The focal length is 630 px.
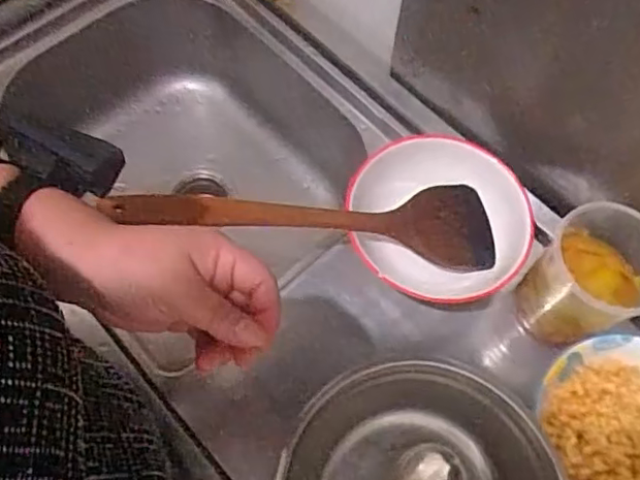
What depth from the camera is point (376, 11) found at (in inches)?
29.34

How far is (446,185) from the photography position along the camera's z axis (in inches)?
25.66

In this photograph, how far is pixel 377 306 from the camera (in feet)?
2.086

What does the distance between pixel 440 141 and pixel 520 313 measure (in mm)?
187

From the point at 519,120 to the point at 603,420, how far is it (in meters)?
0.298

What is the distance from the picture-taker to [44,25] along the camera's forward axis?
2.362 feet

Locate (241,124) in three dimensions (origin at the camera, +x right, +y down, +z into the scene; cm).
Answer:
(-11.5, -16.8, 90.8)

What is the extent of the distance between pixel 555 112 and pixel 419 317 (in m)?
0.242

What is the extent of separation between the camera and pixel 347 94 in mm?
750

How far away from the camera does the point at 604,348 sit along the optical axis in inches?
22.81

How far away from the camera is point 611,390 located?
0.554 meters

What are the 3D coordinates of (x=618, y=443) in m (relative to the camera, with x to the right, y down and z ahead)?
(0.246, 0.167, 0.529)

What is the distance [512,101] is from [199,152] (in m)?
0.475

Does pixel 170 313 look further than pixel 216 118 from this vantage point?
No

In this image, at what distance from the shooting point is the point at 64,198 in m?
0.371

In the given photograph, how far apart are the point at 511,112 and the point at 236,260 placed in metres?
0.398

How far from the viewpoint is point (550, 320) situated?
59.5 cm

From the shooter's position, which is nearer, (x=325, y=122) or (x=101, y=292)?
(x=101, y=292)

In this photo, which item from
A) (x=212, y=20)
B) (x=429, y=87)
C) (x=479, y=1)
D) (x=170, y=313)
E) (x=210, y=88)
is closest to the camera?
(x=170, y=313)

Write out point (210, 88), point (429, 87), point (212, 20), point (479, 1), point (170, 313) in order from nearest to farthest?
point (170, 313) → point (479, 1) → point (429, 87) → point (212, 20) → point (210, 88)

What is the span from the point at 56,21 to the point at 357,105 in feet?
1.200

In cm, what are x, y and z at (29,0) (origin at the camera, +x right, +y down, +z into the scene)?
(-34.4, -28.3, 73.0)

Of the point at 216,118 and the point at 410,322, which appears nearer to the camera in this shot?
the point at 410,322
